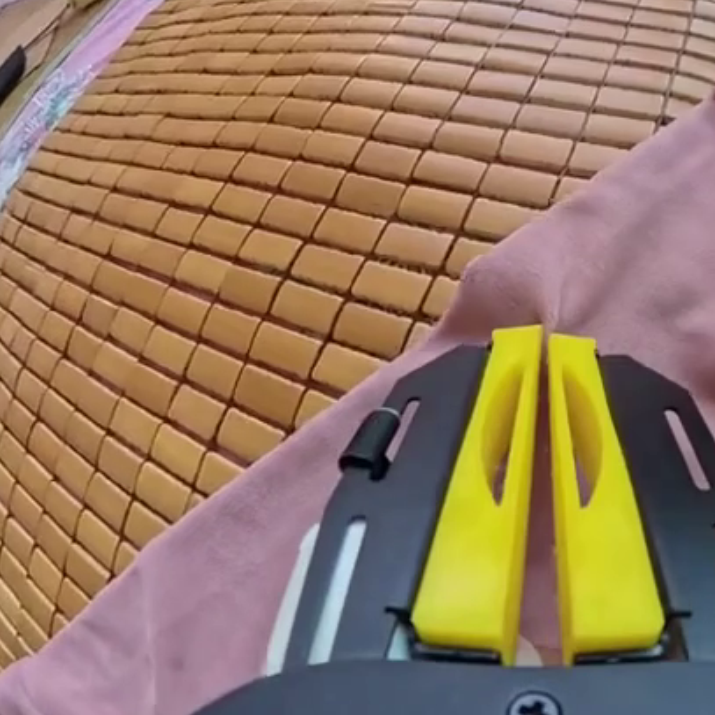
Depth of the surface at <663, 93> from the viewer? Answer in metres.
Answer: 0.225 m from the camera.
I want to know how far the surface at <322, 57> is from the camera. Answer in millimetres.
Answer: I'd estimate 343 mm.
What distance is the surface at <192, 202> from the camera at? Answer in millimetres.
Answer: Depth: 333 mm.
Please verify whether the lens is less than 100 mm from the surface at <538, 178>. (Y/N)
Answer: N
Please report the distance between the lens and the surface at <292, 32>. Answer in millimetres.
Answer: The surface at <292, 32> sits about 376 mm away.
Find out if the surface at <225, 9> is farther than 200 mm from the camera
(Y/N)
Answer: Y
